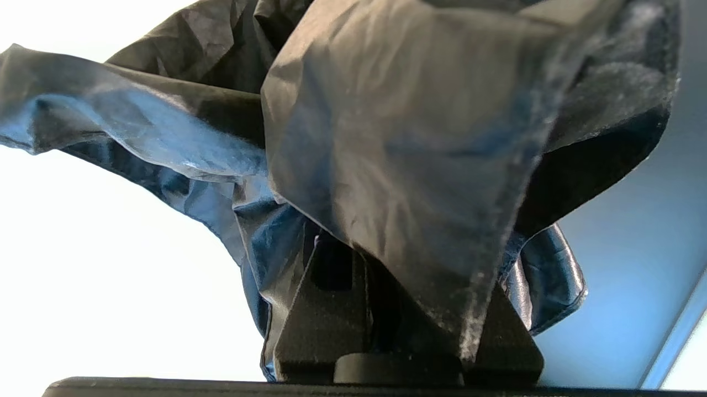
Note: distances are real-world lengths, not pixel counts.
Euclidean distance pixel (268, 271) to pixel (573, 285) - 4.4 in
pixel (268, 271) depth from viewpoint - 5.1 in
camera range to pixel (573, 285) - 5.1 in
